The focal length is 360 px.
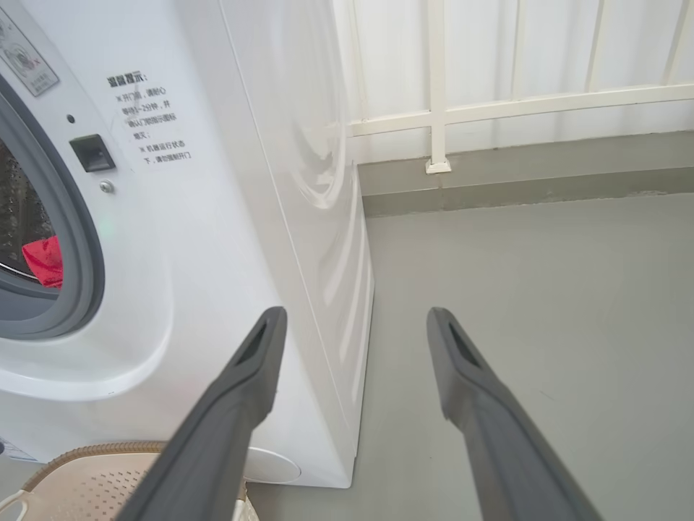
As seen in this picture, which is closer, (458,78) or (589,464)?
(589,464)

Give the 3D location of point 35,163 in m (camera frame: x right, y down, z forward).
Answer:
(-0.202, -0.063, 0.220)

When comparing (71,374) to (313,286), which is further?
(71,374)

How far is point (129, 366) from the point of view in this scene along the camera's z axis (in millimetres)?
343

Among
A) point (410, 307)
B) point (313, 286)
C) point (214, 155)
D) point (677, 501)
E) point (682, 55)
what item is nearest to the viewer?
point (214, 155)

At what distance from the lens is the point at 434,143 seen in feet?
3.014

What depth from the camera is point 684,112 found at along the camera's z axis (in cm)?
90.9

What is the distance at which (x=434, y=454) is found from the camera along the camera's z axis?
0.464 metres

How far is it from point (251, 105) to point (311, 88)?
146 mm

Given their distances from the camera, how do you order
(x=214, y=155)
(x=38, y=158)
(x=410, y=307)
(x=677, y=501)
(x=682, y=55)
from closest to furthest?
1. (x=214, y=155)
2. (x=38, y=158)
3. (x=677, y=501)
4. (x=410, y=307)
5. (x=682, y=55)

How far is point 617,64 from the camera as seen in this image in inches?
33.23

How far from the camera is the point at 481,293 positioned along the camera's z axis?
67.9cm

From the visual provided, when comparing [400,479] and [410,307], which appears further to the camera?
[410,307]

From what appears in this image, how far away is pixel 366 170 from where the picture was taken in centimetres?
107.4

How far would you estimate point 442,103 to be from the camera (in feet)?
2.828

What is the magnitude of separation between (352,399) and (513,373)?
261 millimetres

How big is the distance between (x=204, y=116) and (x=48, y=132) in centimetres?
11.7

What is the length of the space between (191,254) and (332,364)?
0.193 metres

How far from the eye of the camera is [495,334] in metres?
0.597

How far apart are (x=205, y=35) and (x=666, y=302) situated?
75.8cm

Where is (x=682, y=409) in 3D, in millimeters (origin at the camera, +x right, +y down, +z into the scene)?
(439, 195, 446)

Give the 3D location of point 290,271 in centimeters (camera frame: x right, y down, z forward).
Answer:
(-4.3, 0.8, 26.7)

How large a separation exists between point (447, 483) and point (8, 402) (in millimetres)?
542
